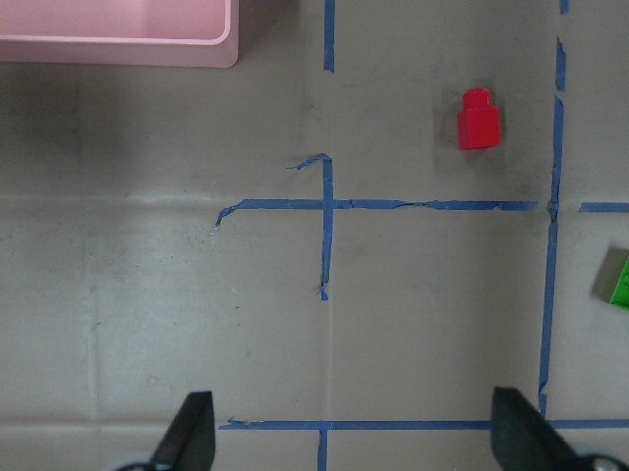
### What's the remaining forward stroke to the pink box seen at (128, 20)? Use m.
0.320 m ahead.

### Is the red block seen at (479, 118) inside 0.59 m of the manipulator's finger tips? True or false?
true

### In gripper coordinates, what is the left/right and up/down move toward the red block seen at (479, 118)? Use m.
Shift 0.144 m right and 0.139 m up.

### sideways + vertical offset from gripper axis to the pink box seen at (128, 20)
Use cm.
You'd move 20.0 cm left and 23.8 cm up.

